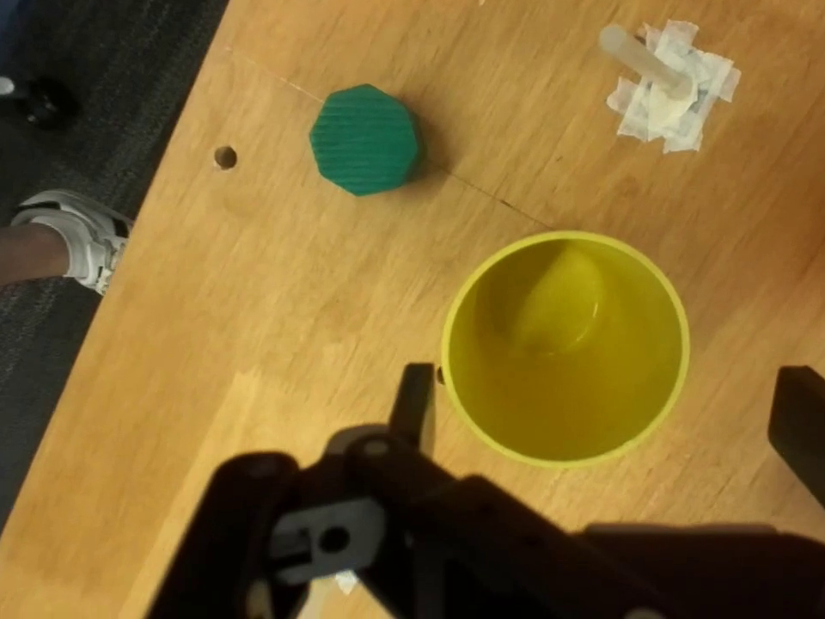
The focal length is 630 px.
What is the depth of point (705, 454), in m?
0.296
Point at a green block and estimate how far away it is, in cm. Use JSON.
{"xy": [367, 147], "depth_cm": 22.6}
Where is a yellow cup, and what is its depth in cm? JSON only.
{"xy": [566, 336], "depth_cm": 28.1}
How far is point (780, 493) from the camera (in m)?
0.300
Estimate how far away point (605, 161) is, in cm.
26.5
